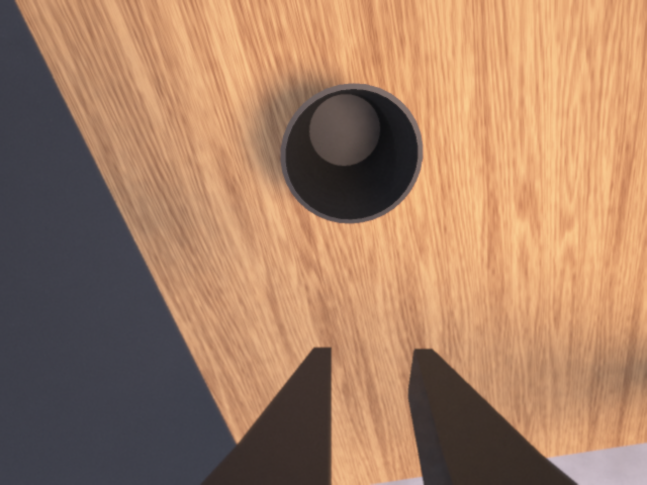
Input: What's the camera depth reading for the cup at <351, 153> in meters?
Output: 0.32 meters
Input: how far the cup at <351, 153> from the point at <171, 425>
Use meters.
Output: 1.83 meters
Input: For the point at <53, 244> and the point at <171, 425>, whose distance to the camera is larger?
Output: the point at <171, 425>
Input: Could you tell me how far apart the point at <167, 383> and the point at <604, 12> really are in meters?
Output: 1.77 meters
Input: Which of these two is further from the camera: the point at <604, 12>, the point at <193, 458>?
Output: the point at <193, 458>
